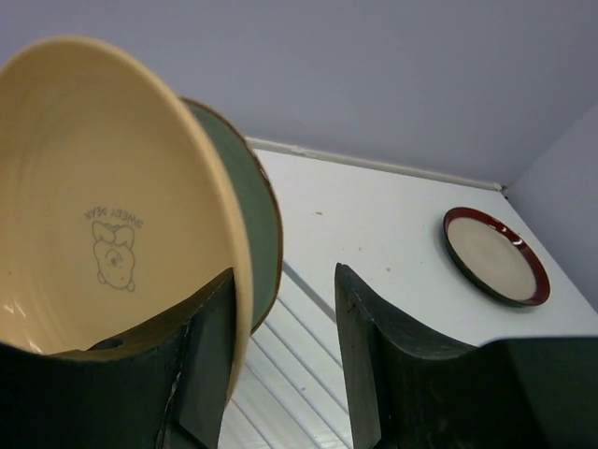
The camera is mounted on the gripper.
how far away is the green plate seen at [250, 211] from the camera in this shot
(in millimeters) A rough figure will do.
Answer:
I'd say 246 mm.
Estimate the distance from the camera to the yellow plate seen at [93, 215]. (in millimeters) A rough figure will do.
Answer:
Close to 194 mm.
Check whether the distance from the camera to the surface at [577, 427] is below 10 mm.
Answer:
No
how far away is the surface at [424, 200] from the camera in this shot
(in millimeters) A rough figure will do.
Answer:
Roughly 680 mm from the viewpoint.
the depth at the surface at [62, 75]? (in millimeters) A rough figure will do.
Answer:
Depth: 171 mm.
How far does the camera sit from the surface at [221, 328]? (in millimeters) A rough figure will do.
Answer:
Estimated at 115 mm.
